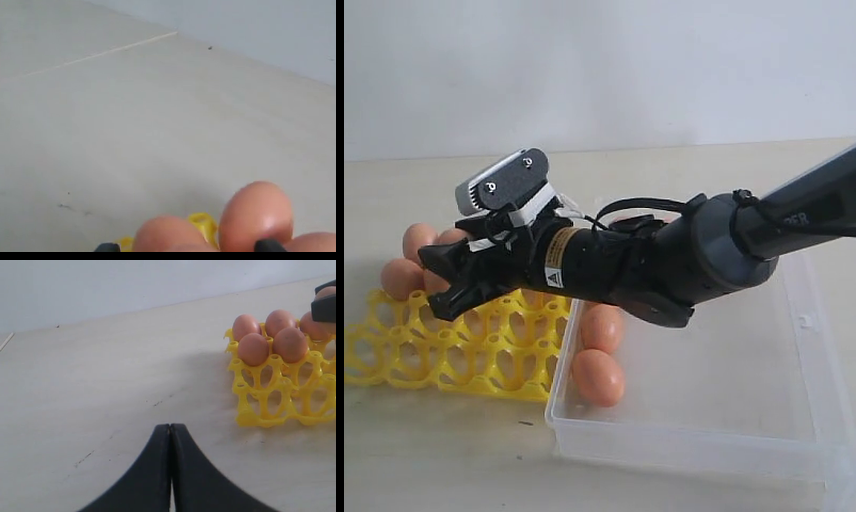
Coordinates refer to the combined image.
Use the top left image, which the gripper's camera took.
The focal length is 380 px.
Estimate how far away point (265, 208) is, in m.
0.216
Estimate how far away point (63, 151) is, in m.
0.409
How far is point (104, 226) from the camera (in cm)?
30.8
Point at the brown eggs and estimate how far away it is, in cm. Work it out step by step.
Pixel: (255, 213)
Edges: (219, 244), (289, 199)
Apparent size = √((289 - 219)² + (244 - 199)²) = 83 px
Actual size ≈ 4.9 cm
Distance from the camera = focal length · actual size / apparent size = 380 · 4.9 / 83 = 22.4 cm
